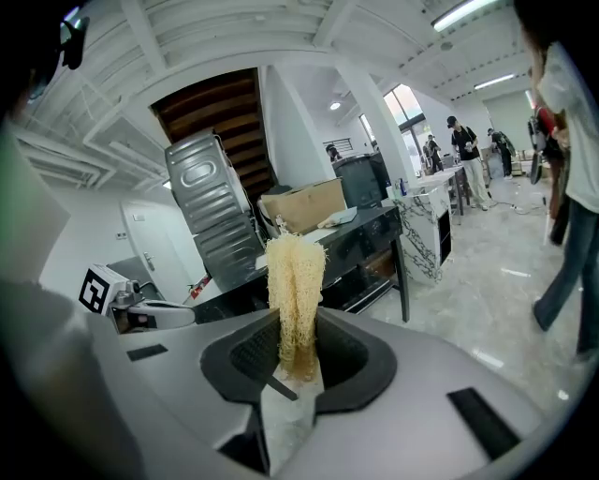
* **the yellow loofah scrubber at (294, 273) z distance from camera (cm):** 10.0
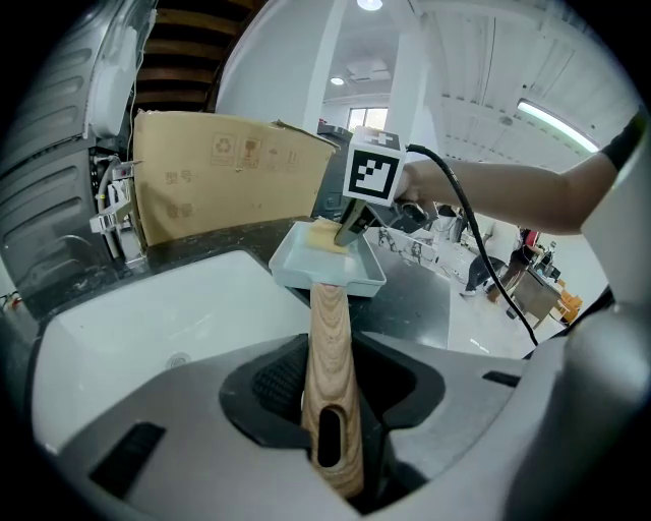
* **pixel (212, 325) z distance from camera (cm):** 15.2
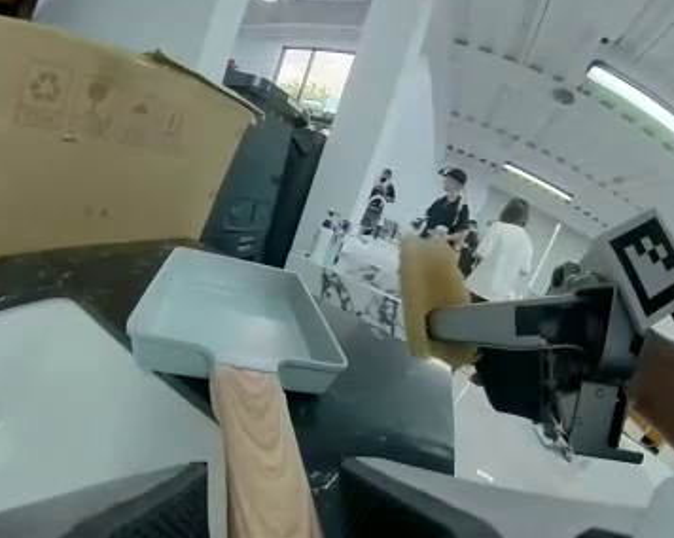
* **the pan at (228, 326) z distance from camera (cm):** 26.3
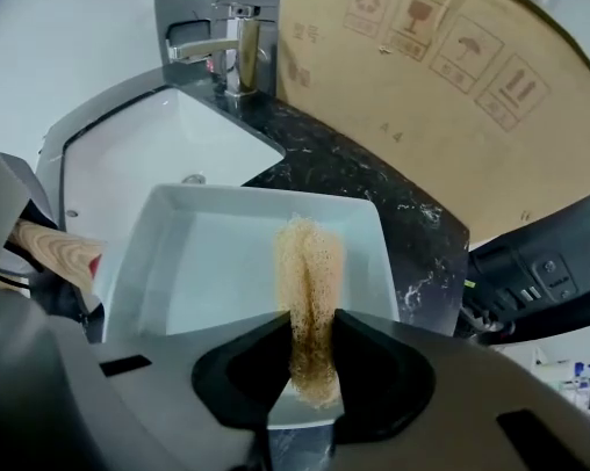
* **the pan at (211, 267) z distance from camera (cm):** 14.7
